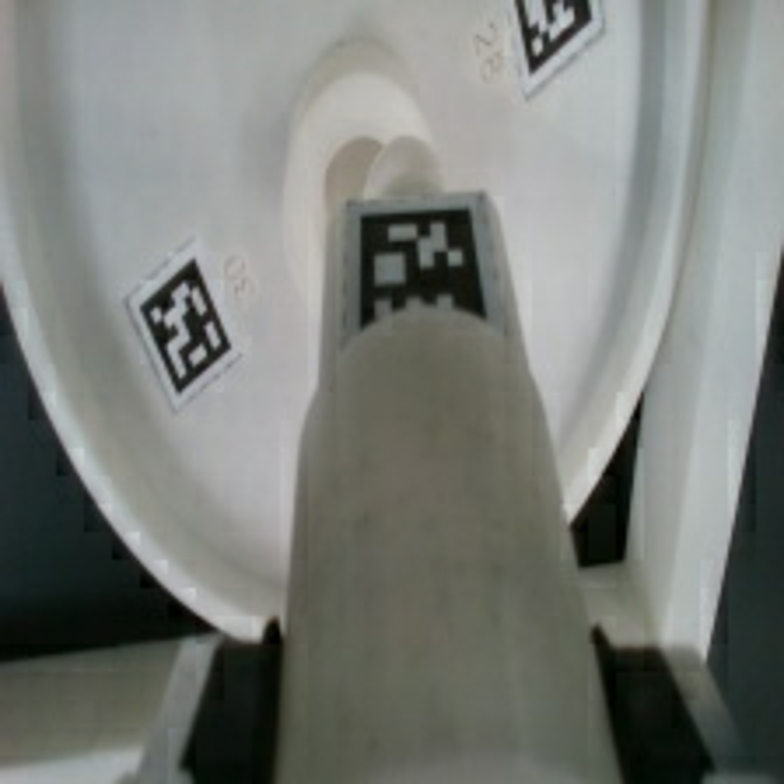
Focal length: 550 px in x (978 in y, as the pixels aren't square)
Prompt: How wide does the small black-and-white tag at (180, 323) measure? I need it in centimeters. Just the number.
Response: 2.4

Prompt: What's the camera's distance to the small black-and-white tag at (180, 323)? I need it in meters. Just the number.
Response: 0.174

